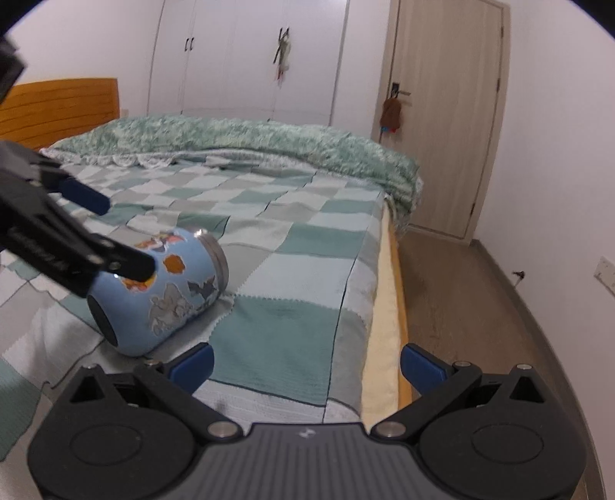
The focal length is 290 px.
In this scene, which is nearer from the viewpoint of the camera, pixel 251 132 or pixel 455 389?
pixel 455 389

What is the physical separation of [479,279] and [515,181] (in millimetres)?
674

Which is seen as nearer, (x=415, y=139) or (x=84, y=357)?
(x=84, y=357)

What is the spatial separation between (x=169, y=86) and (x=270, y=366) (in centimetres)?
264.5

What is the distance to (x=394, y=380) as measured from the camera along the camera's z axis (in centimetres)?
21.3

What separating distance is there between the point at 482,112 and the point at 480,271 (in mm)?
1130

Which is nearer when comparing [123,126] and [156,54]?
[123,126]

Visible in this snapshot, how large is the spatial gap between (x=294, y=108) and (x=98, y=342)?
2.023 m

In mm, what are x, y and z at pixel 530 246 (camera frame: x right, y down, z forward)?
(1174, -164, 1181)

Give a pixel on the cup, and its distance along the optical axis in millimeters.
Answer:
[162,292], 181 millimeters

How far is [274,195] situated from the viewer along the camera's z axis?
0.583 metres

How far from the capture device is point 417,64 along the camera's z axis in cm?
143.8

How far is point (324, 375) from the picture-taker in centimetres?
17.6

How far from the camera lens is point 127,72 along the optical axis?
154.3 cm

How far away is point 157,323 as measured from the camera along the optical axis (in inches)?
7.03

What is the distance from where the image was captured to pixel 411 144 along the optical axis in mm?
1732

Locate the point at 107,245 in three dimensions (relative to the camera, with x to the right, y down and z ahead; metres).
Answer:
(-0.100, -0.016, 0.116)

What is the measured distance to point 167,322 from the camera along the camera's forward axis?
7.38 inches
